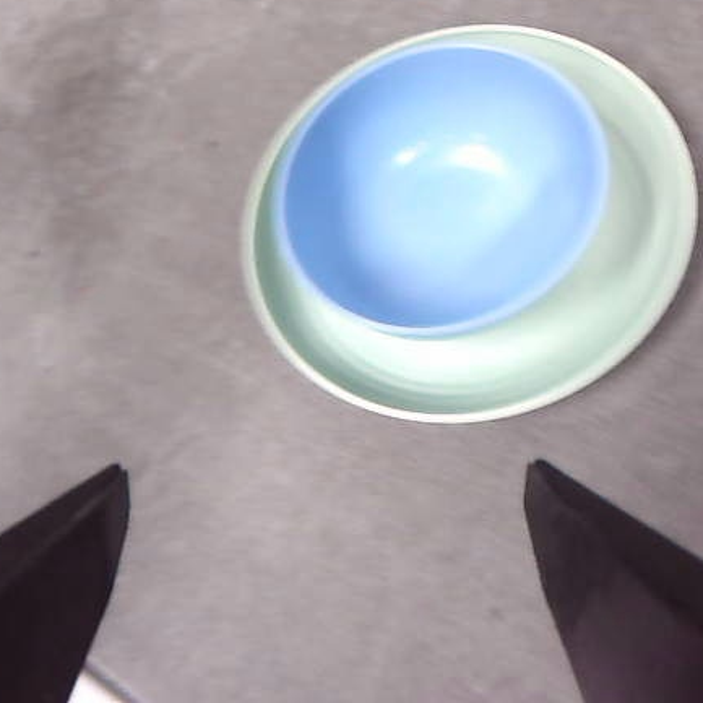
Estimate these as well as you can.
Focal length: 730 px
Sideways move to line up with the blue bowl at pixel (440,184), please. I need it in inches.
My estimate is 2.3 in right.
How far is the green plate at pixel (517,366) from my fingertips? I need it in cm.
Around 21.6 cm, I'd say.
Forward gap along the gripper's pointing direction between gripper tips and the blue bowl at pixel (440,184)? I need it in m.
About 0.268 m, forward only.
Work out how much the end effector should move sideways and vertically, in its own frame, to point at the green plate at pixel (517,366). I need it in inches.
Move 3.3 in right and 2.6 in down.
